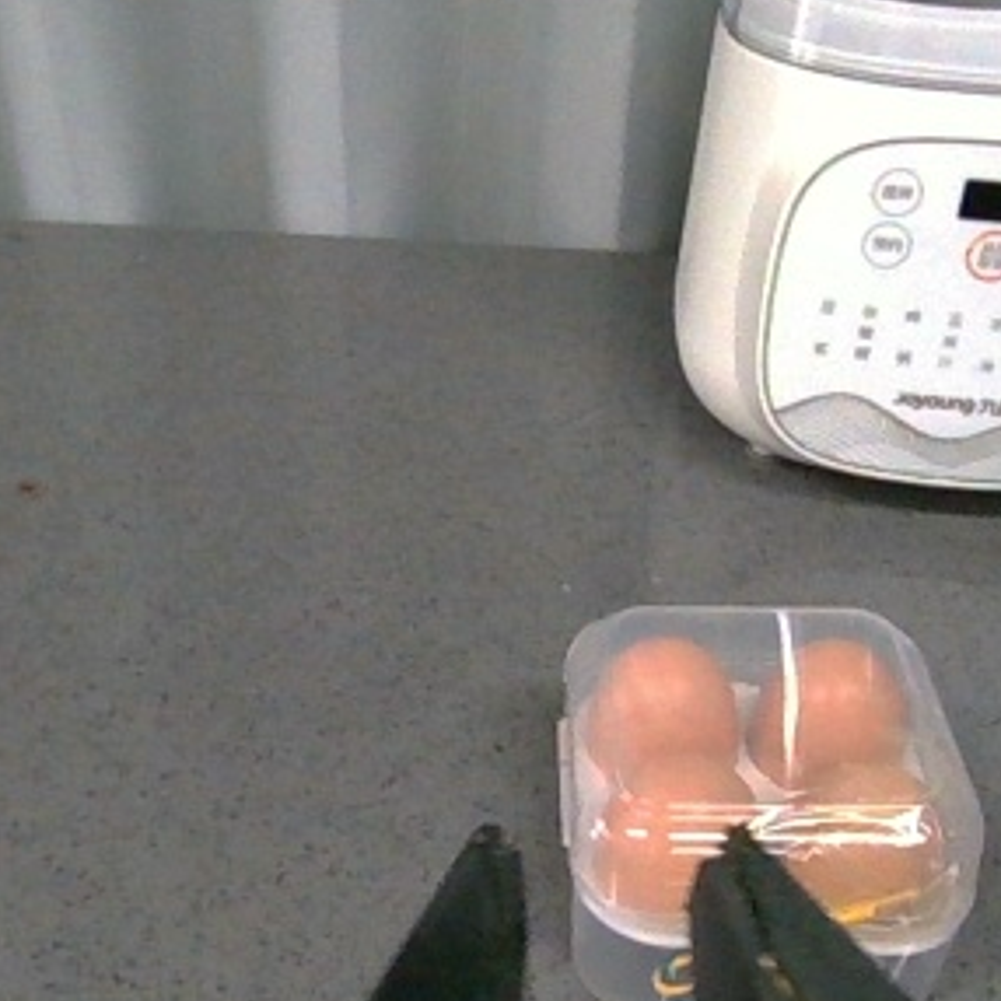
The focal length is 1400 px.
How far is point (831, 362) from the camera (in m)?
0.524
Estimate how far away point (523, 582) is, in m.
0.509
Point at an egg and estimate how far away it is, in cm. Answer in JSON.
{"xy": [831, 705], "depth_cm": 37.1}
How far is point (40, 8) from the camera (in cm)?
72.2
